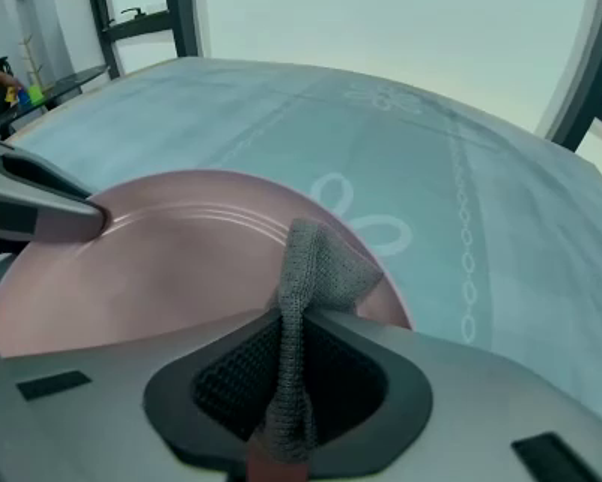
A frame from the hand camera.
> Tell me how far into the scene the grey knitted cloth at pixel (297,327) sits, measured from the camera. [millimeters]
105 mm, roughly.
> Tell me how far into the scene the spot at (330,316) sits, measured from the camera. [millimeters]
102 mm, roughly.
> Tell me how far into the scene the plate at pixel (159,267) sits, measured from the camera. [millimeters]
141 mm, roughly.
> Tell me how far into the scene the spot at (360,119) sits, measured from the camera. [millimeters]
296 mm, roughly.
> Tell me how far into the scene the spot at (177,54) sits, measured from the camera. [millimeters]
803 mm, roughly.
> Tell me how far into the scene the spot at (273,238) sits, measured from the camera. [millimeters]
153 mm, roughly.
